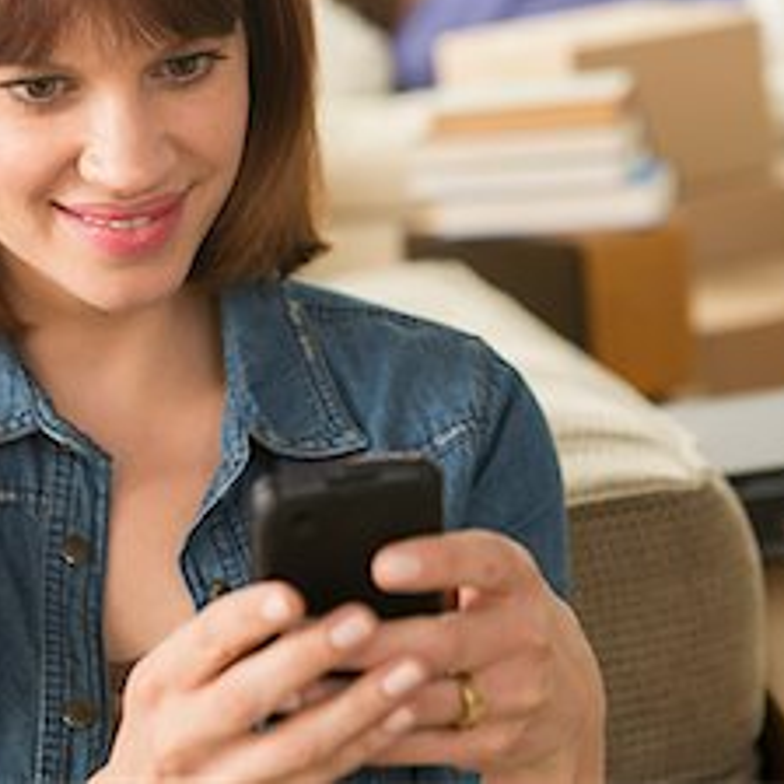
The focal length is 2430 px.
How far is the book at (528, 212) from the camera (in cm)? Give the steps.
Endpoints: (412, 229), (675, 179)
Physical size ≈ 29.1 cm
Size in the image = sqrt((675 - 412)^2 + (229 - 179)^2) = 268 px
Distance = focal length * physical size / size in the image = 2430 * 29.1 / 268 = 263.9 cm
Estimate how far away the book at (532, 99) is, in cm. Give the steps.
Endpoints: (429, 116), (633, 95)
Physical size ≈ 22.7 cm
Size in the image = sqrt((633 - 429)^2 + (116 - 95)^2) = 205 px
Distance = focal length * physical size / size in the image = 2430 * 22.7 / 205 = 269.1 cm
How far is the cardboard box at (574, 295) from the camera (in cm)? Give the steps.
Endpoints: (410, 253), (687, 231)
Physical size ≈ 29.7 cm
Size in the image = sqrt((687 - 410)^2 + (253 - 231)^2) = 278 px
Distance = focal length * physical size / size in the image = 2430 * 29.7 / 278 = 259.6 cm
